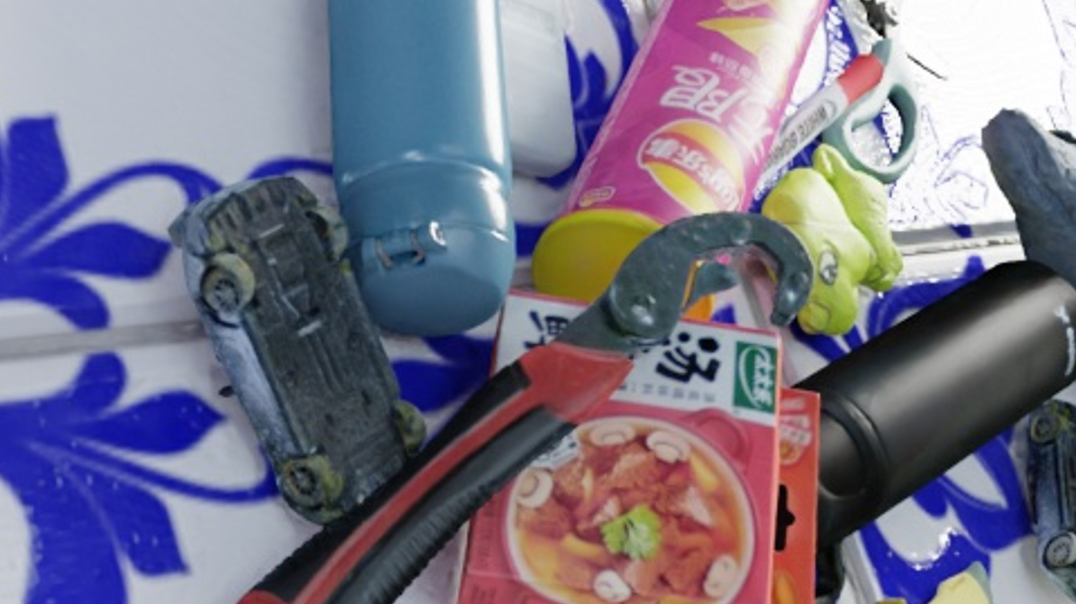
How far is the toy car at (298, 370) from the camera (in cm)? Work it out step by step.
Edges: (236, 183), (364, 500)
Real span ≈ 11.2 cm
Apparent span = √((364 − 236)² + (500 − 183)²) = 342 px
Focal length ≈ 2060 px
Depth = focal length × real span / apparent span = 2060 × 11.2 / 342 = 67.5 cm
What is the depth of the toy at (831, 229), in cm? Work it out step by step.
Edges: (795, 166), (850, 330)
Real span ≈ 7.8 cm
Apparent span = √((850 − 795)² + (330 − 166)²) = 173 px
Depth = focal length × real span / apparent span = 2060 × 7.8 / 173 = 92.9 cm
